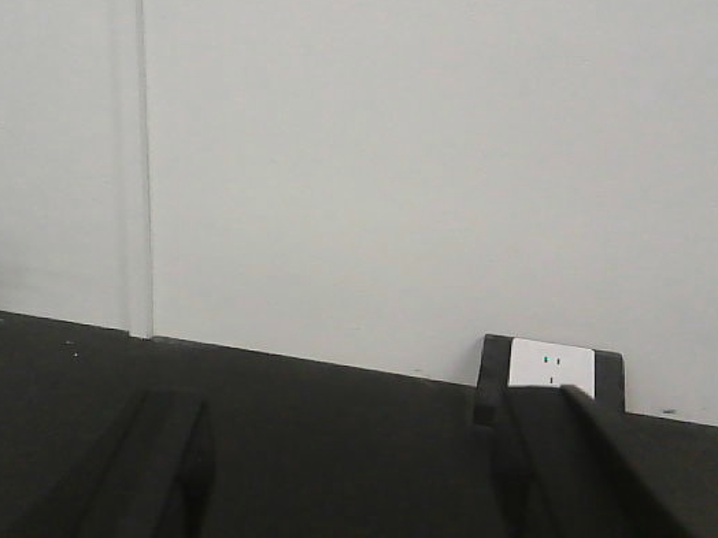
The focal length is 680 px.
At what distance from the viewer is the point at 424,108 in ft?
2.417

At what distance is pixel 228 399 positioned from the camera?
0.740 m

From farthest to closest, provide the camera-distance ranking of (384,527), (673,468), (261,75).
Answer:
(261,75), (384,527), (673,468)

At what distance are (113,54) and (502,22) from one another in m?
0.457

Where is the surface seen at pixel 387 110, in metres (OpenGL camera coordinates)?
(0.031, 0.176, -0.747)

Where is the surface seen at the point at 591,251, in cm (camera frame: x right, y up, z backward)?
(25.0, 1.9, -73.3)

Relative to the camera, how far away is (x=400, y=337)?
2.681 feet

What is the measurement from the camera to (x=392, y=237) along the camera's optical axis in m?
0.785

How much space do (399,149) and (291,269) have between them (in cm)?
20.0

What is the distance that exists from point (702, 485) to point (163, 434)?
74 millimetres

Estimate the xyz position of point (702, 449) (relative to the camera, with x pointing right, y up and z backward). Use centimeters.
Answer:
(34.9, -18.4, -70.0)

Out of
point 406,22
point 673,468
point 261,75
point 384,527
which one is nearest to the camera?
point 673,468

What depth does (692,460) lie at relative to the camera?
0.684m

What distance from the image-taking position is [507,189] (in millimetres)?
737

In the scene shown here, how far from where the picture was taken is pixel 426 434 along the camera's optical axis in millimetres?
692

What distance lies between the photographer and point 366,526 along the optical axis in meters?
0.551

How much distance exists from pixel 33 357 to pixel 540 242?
0.606 meters

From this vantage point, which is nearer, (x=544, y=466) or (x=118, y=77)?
(x=544, y=466)

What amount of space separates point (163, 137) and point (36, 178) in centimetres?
19.6

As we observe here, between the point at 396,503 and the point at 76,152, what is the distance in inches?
23.28

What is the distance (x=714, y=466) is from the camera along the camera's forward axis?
2.208 ft

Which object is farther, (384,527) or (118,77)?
(118,77)

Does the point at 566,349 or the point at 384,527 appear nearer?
the point at 384,527
